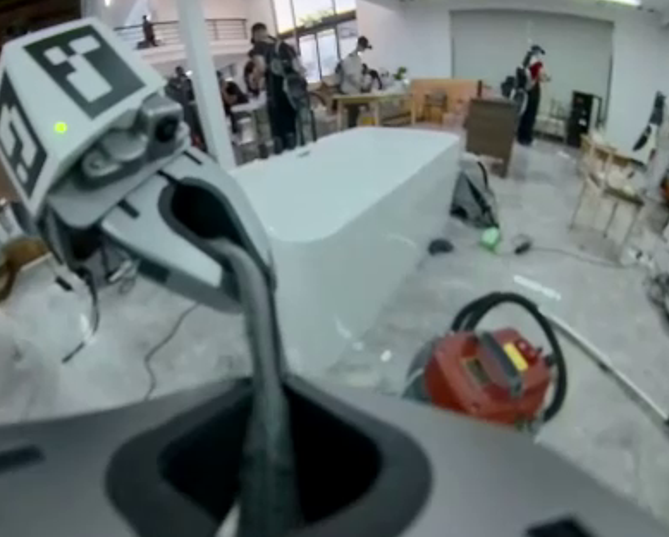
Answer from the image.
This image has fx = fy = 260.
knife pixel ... Not in this picture.
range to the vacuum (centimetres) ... 43.3
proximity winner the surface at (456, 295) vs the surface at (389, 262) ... surface at (389, 262)
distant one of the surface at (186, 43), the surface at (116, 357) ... surface at (186, 43)
